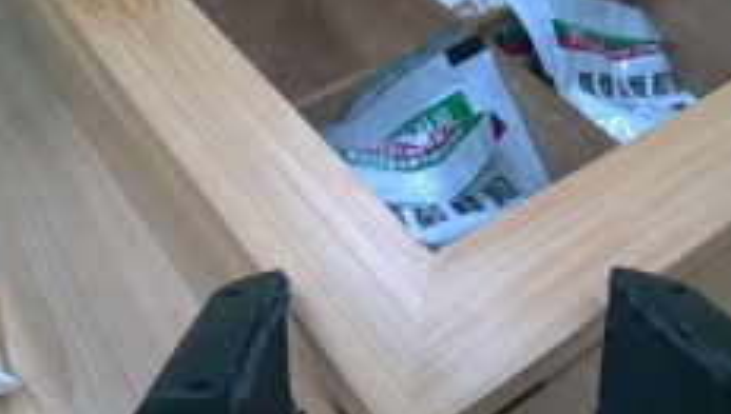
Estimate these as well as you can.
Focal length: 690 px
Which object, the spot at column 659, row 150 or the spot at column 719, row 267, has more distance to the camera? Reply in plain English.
Comparing the spot at column 659, row 150 with the spot at column 719, row 267, the object at greater depth is the spot at column 719, row 267.
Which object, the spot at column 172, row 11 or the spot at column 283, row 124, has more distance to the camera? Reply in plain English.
Comparing the spot at column 172, row 11 with the spot at column 283, row 124, the object at greater depth is the spot at column 172, row 11.
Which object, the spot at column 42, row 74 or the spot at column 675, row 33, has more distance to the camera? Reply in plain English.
Comparing the spot at column 42, row 74 with the spot at column 675, row 33, the object at greater depth is the spot at column 42, row 74.
